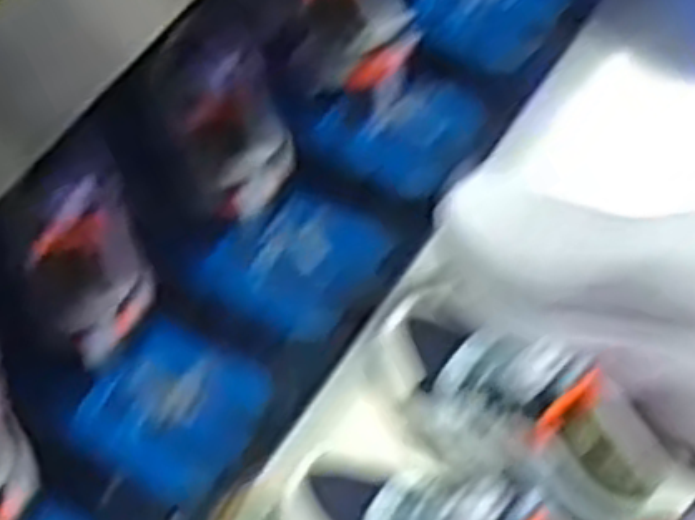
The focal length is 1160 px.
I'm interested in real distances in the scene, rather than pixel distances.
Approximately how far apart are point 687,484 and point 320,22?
443 millimetres

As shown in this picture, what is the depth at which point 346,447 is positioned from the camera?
71.2cm

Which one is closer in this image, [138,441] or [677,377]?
[677,377]

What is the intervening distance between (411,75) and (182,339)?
0.266 m

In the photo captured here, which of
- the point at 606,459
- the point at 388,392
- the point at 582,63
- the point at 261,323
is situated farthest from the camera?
the point at 582,63

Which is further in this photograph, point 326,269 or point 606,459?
point 326,269

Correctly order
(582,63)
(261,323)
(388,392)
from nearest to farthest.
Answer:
(388,392), (261,323), (582,63)

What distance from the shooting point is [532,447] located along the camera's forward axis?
0.614m

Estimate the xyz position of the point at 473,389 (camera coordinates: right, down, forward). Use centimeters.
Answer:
(7.2, 7.4, 65.8)

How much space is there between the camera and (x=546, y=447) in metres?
0.613

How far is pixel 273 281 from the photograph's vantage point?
803 millimetres

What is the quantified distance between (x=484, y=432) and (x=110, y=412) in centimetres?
25.0

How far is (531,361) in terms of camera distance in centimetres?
61.6

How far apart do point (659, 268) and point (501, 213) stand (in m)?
0.106

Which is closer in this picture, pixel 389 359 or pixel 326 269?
pixel 389 359

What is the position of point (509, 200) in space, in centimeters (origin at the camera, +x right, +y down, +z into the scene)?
(9.9, -3.7, 70.4)

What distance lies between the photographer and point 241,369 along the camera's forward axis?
76.9cm

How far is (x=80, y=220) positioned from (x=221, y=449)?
0.556 feet

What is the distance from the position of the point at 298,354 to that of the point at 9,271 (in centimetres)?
19.6

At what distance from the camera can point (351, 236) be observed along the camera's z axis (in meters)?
0.838

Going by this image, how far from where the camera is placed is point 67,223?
2.419 ft

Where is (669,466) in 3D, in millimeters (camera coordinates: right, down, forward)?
(178, 114, 626)

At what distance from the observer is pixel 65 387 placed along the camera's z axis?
764 mm
